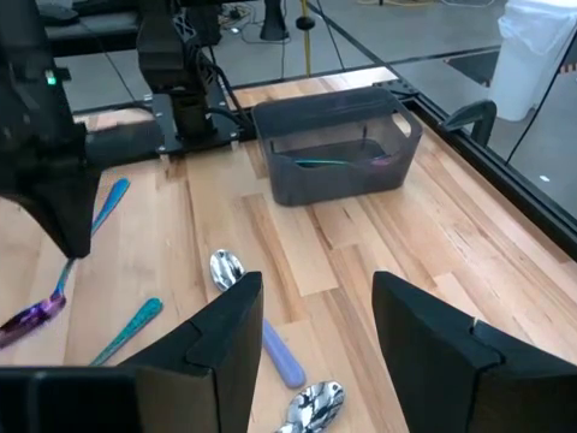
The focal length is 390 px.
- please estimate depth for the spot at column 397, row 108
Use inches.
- 21.4 in.
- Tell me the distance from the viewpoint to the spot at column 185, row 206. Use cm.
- 50.7 cm.
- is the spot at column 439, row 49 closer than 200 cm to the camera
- No.
